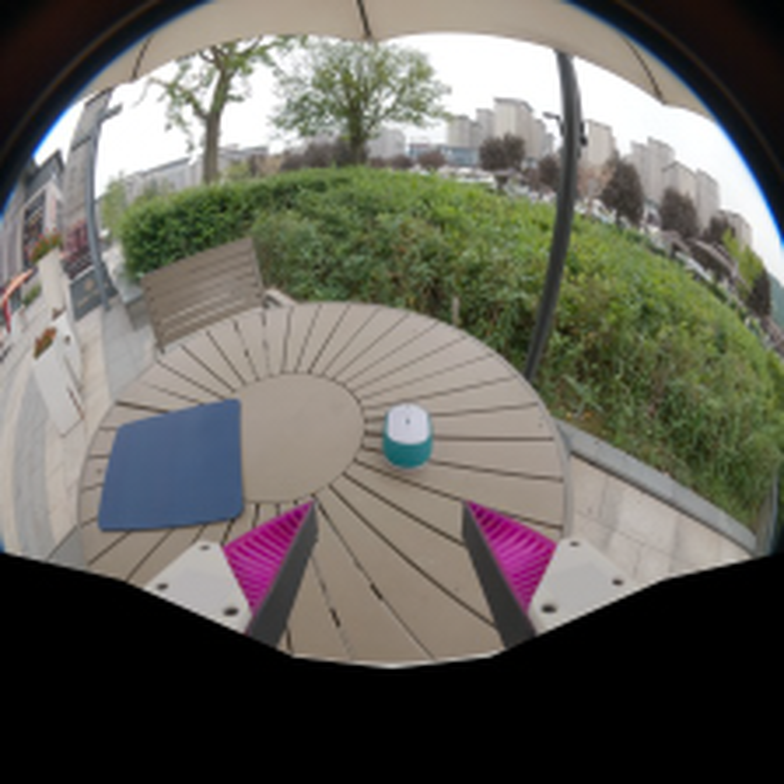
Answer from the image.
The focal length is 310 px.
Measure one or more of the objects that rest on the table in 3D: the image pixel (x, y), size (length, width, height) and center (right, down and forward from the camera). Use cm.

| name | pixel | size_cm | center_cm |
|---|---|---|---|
| teal and white cup | [407, 439] | [8.5, 5.8, 3.5] | [1.9, 5.5, 37.0] |

